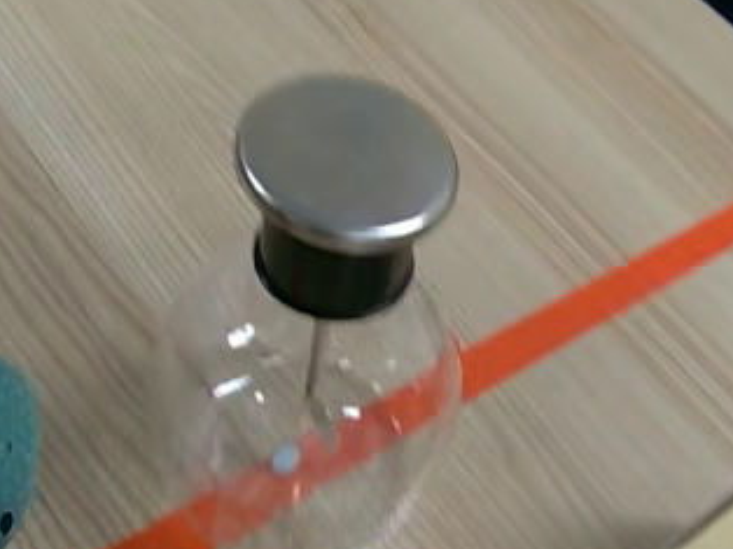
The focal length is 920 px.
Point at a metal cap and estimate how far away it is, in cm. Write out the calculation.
Pixel: (346, 162)
Edge pixels: (239, 165), (456, 165)
Apparent size = 456 − 239 = 217 px
Actual size ≈ 4.8 cm
Depth = focal length × actual size / apparent size = 920 × 4.8 / 217 = 20.4 cm
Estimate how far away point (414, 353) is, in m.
0.258
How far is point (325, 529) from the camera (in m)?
0.283
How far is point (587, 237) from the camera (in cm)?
43.0
